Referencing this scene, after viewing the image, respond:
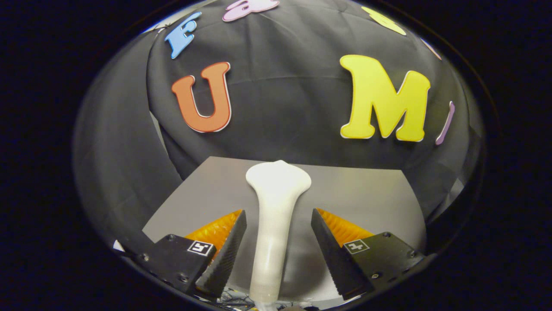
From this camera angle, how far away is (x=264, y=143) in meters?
0.45

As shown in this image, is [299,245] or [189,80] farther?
[189,80]

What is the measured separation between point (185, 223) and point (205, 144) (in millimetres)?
409

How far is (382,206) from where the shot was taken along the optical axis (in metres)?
0.15

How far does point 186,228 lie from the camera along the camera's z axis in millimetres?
137

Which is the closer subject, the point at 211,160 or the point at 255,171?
the point at 255,171

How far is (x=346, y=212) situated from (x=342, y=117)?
0.31 metres

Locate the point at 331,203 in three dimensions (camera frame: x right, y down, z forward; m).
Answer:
(0.073, 0.075, 0.178)

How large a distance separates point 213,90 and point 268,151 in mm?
296

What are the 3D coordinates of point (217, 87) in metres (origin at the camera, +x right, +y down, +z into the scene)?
(-0.191, -0.244, 0.343)

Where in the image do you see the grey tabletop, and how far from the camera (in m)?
[371, 195], 0.177 m

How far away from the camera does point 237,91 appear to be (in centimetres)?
35.1

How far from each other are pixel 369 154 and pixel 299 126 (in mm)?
274

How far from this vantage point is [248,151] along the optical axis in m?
0.48

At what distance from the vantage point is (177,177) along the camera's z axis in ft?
1.91

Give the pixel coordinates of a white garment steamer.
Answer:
[274, 216]

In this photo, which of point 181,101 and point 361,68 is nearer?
point 361,68

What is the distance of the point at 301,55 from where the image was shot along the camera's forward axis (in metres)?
0.26

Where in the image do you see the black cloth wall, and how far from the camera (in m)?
(280, 99), 0.352 m

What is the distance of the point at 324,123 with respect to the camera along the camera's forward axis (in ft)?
1.24

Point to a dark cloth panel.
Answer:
(120, 164)
